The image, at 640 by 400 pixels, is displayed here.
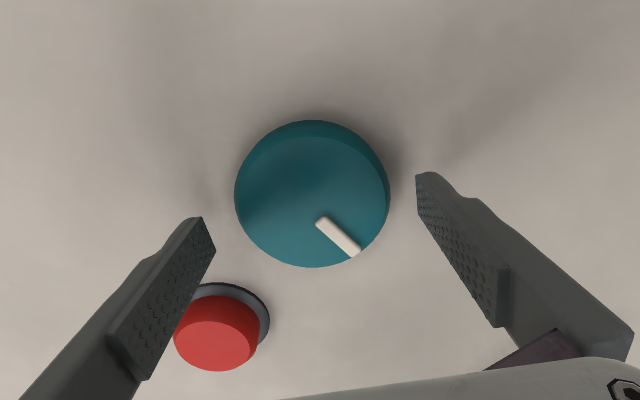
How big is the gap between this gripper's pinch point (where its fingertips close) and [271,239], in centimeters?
2.8

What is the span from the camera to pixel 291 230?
15.5 centimetres

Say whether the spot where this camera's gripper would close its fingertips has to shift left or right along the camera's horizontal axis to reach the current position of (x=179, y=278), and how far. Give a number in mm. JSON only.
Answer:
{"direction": "left", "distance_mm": 51}

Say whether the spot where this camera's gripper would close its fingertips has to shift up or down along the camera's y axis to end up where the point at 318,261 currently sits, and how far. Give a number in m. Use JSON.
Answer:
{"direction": "down", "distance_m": 0.027}

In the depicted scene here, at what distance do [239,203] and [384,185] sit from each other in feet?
0.245

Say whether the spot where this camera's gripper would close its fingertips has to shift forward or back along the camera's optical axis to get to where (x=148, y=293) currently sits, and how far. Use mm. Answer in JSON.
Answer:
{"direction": "back", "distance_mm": 47}

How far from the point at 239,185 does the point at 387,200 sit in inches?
3.01

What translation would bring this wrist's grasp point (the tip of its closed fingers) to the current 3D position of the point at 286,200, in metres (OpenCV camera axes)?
(-0.012, -0.007, 0.002)

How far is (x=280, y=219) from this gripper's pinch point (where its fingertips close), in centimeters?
1.7

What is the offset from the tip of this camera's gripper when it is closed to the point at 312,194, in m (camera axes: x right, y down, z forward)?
(0.001, -0.010, 0.001)

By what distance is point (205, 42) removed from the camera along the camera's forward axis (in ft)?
0.451

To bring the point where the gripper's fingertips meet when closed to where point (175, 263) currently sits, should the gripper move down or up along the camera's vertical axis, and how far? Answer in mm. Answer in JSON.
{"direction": "down", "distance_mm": 18}

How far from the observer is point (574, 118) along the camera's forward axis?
155 mm

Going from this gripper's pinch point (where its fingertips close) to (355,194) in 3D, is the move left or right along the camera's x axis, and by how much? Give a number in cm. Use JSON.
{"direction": "right", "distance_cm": 2.3}

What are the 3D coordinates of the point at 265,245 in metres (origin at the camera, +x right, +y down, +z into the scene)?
(-0.030, 0.025, 0.160)

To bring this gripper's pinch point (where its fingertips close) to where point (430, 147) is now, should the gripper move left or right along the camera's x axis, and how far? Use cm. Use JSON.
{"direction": "right", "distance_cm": 6.5}

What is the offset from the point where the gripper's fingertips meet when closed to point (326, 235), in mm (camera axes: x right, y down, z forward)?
(8, 11, 7)

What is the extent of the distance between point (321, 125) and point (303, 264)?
0.078 metres

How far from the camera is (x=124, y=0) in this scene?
13.0cm

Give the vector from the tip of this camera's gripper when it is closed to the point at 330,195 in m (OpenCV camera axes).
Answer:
(0.010, -0.010, 0.001)
